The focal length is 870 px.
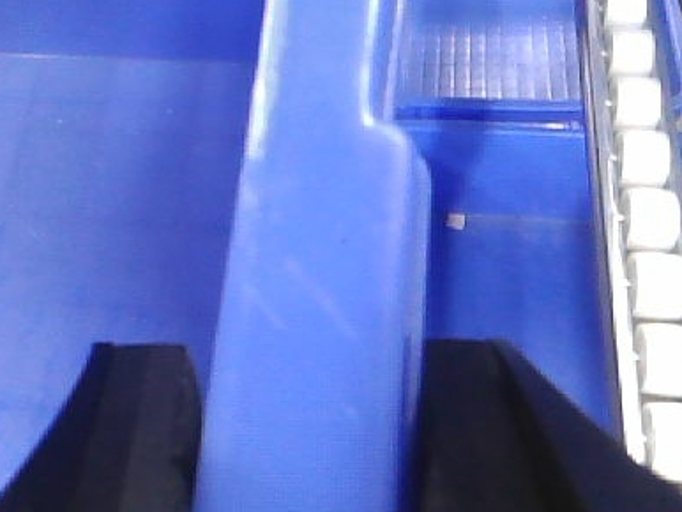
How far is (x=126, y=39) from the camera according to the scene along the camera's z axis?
0.301m

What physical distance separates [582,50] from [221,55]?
283mm

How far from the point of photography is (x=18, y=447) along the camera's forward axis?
269 mm

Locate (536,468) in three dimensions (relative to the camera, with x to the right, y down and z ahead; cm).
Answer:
(1.9, 2.0, 9.0)

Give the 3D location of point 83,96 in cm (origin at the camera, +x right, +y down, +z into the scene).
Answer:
(-9.3, -5.8, 30.9)

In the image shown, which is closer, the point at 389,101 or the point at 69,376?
the point at 389,101

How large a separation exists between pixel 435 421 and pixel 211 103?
0.226 metres

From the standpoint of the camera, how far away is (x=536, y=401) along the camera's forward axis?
9.8 cm

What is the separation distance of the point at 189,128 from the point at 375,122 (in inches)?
8.02

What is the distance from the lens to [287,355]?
0.098 meters

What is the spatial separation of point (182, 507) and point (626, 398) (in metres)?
0.328

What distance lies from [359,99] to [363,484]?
47 millimetres

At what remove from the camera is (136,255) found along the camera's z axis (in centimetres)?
28.9

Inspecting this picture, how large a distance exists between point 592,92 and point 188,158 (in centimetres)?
27.3

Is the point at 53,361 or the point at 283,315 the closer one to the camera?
the point at 283,315

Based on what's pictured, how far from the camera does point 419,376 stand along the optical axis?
0.104 meters

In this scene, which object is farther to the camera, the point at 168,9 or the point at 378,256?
the point at 168,9

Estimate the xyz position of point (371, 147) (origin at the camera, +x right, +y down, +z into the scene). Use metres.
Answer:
(0.004, -0.014, 0.108)

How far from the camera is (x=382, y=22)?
0.397 feet

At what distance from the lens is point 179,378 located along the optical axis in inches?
4.00

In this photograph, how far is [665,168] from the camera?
1.469 feet
